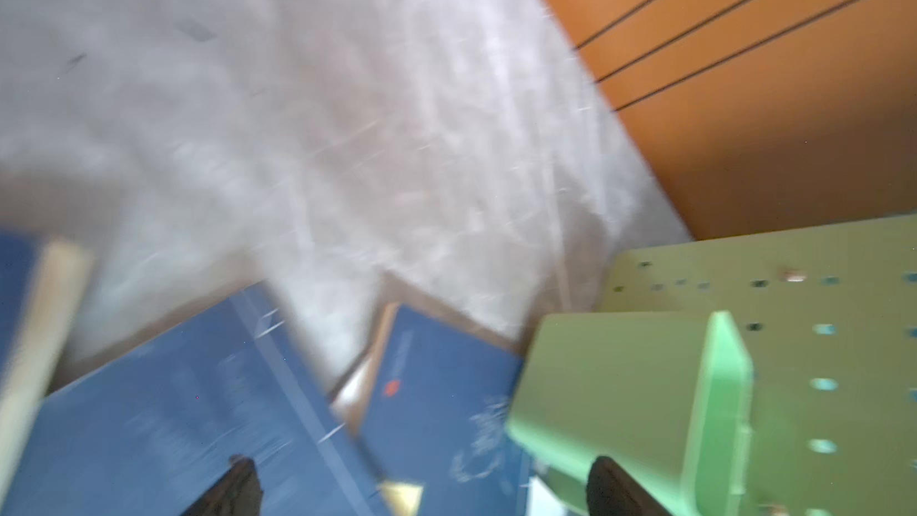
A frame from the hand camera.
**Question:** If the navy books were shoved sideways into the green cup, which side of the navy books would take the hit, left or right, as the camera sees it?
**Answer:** right

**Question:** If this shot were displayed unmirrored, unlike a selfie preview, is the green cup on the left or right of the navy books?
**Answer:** right

